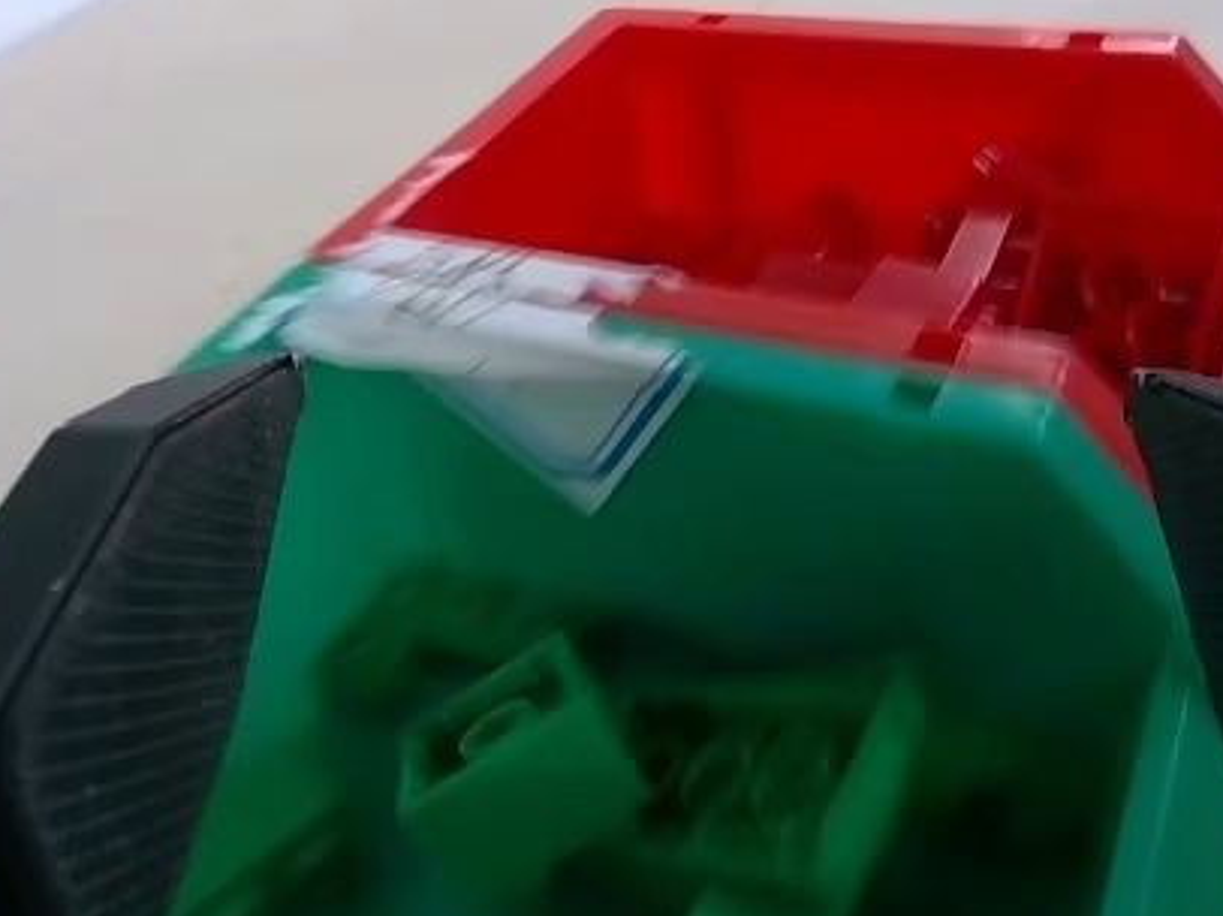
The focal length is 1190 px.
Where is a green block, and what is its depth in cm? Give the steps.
Location: (519, 775)
Edges: (461, 693), (563, 853)
Size in the image = sqrt((563 - 461)^2 + (853 - 693)^2) = 190 px
Physical size ≈ 2.9 cm
Distance from the camera = focal length * physical size / size in the image = 1190 * 2.9 / 190 = 18.2 cm
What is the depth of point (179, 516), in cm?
7.5
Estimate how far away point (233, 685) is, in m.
0.085
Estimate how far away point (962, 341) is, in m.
0.163
